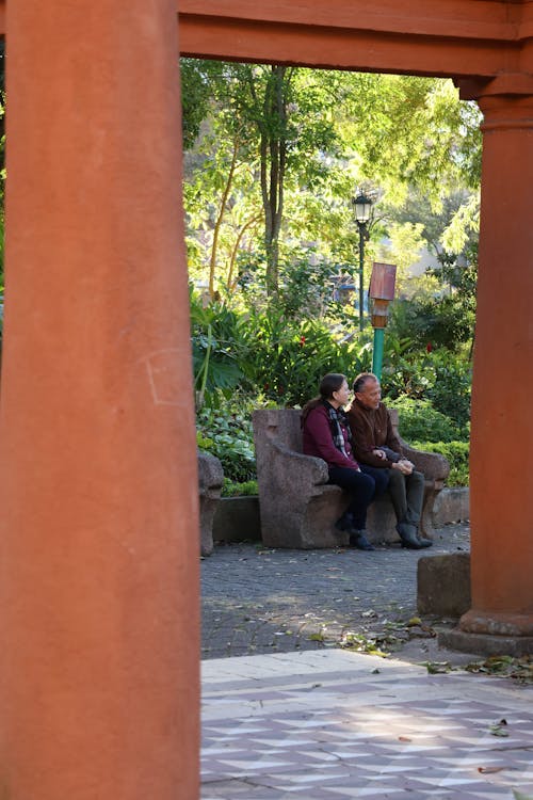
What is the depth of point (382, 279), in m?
14.984
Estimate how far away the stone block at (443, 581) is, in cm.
845.3
